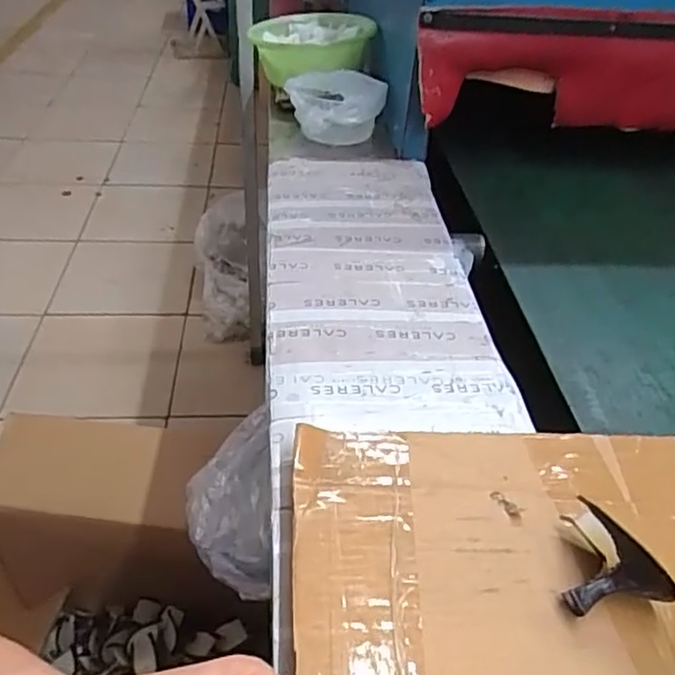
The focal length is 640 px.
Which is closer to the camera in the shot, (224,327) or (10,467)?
(10,467)

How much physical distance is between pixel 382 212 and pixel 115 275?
1.603 metres

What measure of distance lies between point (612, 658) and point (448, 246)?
430 mm

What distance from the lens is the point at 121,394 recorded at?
1809mm

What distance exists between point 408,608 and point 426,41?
0.638 meters

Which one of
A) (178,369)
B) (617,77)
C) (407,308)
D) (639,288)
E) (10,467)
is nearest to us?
(407,308)

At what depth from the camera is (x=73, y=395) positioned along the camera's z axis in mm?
1805

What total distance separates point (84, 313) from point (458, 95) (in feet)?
5.039

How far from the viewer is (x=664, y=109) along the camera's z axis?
2.731 feet

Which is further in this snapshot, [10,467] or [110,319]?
[110,319]

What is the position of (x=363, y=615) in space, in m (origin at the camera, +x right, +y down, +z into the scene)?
(0.014, 0.149, 0.343)

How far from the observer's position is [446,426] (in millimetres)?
471

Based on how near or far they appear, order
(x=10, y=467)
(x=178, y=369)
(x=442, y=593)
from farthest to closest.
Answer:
(x=178, y=369) → (x=10, y=467) → (x=442, y=593)

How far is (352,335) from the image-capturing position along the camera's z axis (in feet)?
1.814

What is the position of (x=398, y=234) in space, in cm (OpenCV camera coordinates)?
(6.5, -11.1, 69.0)

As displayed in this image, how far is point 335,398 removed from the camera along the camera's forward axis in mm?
491

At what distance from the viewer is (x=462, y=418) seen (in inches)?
18.89

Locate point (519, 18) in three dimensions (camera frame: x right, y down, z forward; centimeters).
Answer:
(21.2, -37.1, 74.4)

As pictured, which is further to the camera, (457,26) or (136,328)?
(136,328)

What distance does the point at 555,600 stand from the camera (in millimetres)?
369

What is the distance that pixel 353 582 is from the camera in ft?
1.170

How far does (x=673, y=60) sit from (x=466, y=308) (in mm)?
467
